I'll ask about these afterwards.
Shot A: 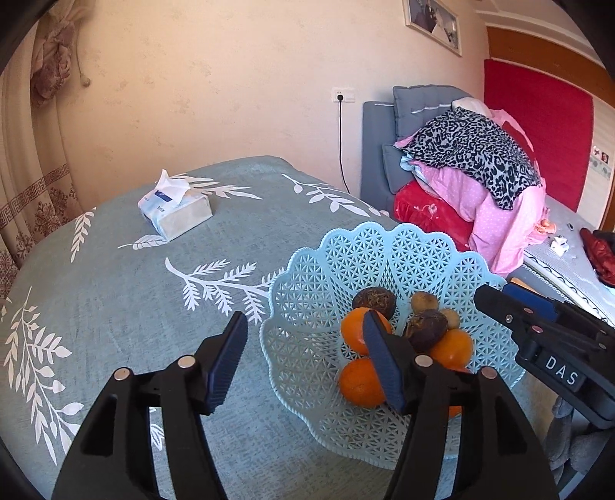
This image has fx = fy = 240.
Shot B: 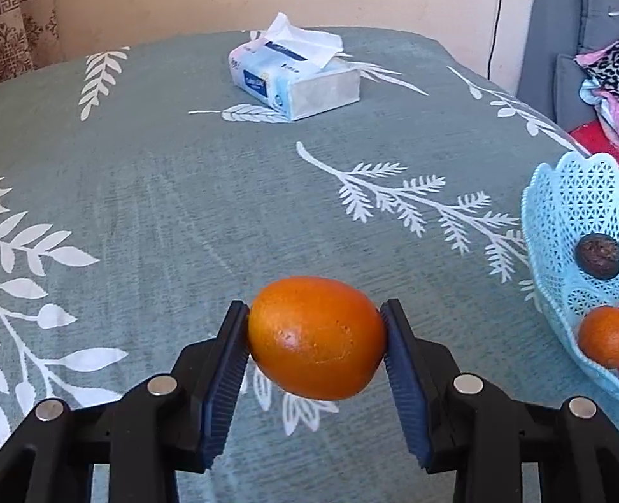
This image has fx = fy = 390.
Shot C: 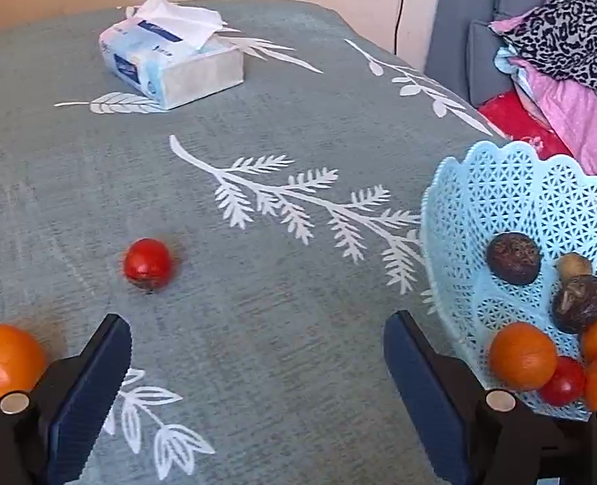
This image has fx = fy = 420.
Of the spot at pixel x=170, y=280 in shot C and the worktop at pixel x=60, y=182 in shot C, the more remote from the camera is the worktop at pixel x=60, y=182 in shot C.
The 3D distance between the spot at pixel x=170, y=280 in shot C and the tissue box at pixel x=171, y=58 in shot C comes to 0.195 metres.
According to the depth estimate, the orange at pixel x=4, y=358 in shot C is 0.144 metres from the camera.
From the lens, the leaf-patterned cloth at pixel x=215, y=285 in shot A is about 0.253 metres away.
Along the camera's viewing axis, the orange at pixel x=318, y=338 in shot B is 0.100 metres out.
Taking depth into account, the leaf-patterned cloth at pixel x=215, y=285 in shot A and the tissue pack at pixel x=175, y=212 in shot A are 0.145 metres apart.
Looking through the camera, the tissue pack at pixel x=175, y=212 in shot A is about 0.310 metres away.
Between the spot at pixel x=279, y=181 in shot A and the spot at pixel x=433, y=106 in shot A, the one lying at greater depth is the spot at pixel x=433, y=106 in shot A.
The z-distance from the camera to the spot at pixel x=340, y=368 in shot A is 0.175 metres.
